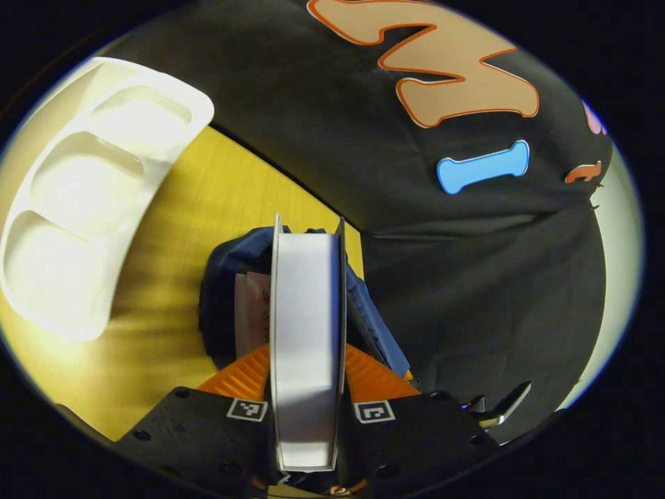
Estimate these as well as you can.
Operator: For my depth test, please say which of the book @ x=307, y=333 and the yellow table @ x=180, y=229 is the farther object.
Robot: the yellow table
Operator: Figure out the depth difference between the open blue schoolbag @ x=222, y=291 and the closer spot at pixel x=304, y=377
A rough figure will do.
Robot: 7 inches
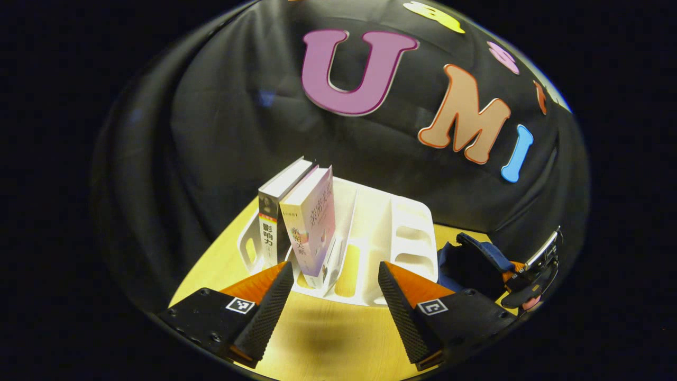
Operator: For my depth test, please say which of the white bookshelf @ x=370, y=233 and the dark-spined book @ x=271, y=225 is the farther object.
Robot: the white bookshelf
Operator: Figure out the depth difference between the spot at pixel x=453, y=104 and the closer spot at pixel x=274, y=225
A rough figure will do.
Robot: 5 inches
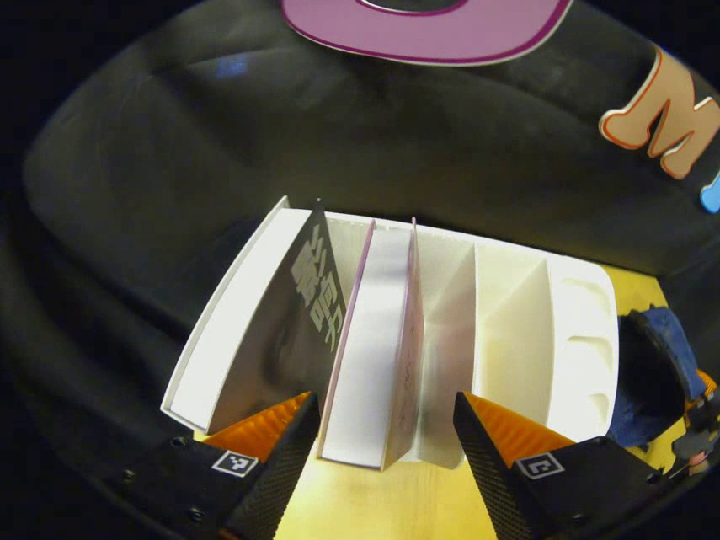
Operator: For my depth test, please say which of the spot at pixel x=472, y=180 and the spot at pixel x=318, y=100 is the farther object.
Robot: the spot at pixel x=472, y=180
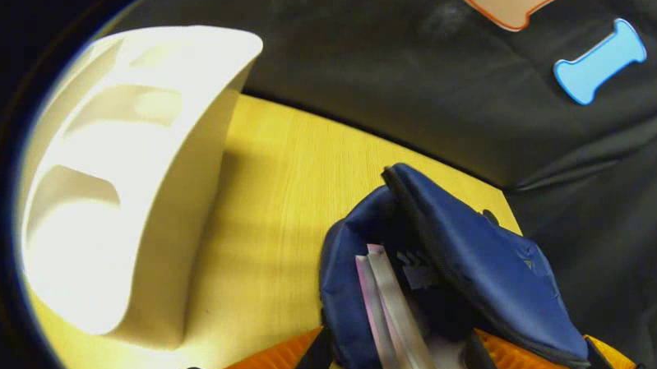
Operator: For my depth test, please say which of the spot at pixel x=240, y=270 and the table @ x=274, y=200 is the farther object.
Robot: the table @ x=274, y=200
